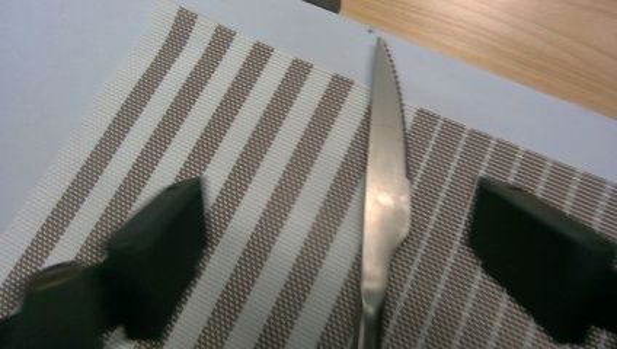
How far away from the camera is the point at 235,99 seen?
0.16 meters

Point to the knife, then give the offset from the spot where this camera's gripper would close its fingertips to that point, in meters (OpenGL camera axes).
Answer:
(383, 197), offset (0.026, -0.004, -0.032)

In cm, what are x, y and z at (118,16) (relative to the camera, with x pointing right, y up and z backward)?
(-10.5, 8.7, -17.4)

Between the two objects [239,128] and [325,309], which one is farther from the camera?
[239,128]

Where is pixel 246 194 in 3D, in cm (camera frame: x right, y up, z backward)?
(-2.9, -0.9, -14.8)

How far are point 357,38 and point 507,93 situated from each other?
0.08m

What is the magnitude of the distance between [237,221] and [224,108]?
0.06 meters

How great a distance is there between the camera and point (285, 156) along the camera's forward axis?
0.15 m

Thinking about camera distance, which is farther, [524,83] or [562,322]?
[524,83]

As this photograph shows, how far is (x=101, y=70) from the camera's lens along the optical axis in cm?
16.6

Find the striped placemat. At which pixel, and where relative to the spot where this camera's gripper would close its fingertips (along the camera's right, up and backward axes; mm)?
[240, 167], offset (-41, 10, -39)

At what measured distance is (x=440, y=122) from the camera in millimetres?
156

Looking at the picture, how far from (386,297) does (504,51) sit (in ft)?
0.48

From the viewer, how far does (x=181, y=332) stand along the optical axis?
13.3 cm

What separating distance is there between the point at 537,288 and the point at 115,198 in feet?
0.53

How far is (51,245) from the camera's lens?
0.468ft

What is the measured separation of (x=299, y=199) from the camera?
0.482ft

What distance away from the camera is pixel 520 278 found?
0.245 ft

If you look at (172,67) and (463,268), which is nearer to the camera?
(463,268)
